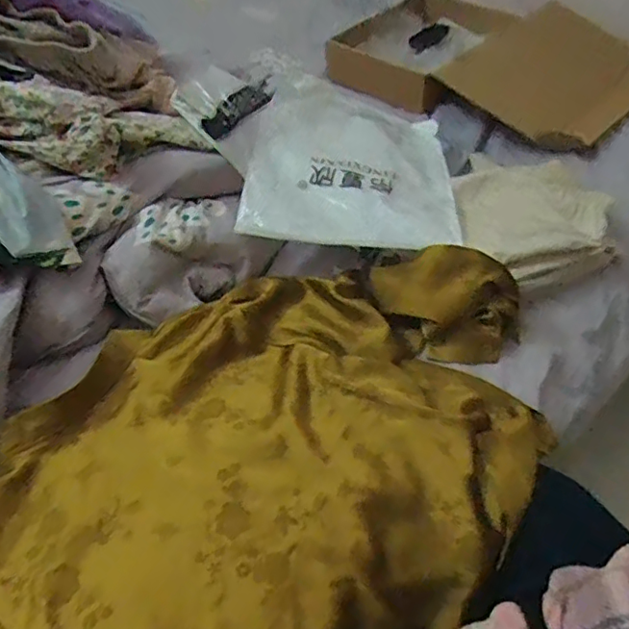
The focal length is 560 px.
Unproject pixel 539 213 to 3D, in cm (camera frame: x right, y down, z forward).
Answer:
(31.3, -14.0, 77.5)

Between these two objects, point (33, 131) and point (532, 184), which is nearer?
point (33, 131)

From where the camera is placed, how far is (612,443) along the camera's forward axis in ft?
4.742

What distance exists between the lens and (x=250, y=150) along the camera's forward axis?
2.537 ft

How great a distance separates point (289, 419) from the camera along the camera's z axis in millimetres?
594

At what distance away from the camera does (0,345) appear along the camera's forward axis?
597 millimetres

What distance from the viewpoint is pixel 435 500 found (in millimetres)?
562

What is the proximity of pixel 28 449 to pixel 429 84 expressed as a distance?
0.921m

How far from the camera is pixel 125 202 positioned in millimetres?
672

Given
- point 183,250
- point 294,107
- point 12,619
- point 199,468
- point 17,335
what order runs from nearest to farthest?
point 12,619, point 199,468, point 17,335, point 183,250, point 294,107

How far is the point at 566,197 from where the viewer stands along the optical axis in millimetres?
802

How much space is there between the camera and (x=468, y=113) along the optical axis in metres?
1.038

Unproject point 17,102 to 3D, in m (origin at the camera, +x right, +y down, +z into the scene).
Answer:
(-0.350, -0.250, 0.655)

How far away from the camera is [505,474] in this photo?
1.888 ft

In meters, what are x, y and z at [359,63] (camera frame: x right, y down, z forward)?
(0.096, -0.536, 1.188)

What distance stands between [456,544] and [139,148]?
590mm

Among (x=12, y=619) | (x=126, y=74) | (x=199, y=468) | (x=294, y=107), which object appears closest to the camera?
(x=12, y=619)

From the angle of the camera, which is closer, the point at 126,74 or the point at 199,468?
the point at 199,468

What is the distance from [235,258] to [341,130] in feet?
0.971

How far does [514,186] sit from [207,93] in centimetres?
46.3

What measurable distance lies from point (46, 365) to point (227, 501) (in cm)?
27.6

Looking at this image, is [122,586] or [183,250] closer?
[122,586]

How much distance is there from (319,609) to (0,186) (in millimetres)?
549
